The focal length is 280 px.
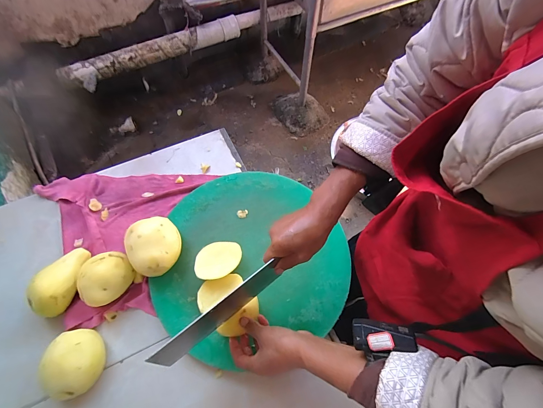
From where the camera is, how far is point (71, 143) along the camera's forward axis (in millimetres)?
1517

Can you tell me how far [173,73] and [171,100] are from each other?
0.616 ft

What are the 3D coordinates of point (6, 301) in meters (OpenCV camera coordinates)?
(-0.540, 0.199, 0.565)

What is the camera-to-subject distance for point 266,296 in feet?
1.805

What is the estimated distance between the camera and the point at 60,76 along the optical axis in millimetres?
1348

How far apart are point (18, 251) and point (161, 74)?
1454 millimetres

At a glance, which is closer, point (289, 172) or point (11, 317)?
point (11, 317)

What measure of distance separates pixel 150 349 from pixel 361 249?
0.526 m

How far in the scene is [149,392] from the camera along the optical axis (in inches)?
19.16

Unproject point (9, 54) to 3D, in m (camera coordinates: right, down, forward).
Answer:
(-1.184, -0.674, 1.255)

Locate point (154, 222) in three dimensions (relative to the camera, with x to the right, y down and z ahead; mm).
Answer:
(-232, 36, 549)

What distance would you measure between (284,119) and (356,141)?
136.0 cm

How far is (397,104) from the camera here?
1.129 ft

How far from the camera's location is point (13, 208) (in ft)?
2.125

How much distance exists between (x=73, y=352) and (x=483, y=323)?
2.011 ft

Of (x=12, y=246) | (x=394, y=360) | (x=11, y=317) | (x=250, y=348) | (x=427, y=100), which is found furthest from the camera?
(x=12, y=246)

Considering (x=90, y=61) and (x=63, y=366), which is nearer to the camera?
(x=63, y=366)

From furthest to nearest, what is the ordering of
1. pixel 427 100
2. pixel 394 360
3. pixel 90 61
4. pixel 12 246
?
pixel 90 61 > pixel 12 246 > pixel 427 100 > pixel 394 360

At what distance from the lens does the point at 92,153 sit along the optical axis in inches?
67.29

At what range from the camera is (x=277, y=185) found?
26.02 inches

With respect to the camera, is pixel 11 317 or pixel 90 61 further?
pixel 90 61

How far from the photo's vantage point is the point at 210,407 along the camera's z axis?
0.485 meters

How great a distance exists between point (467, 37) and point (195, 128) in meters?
1.680
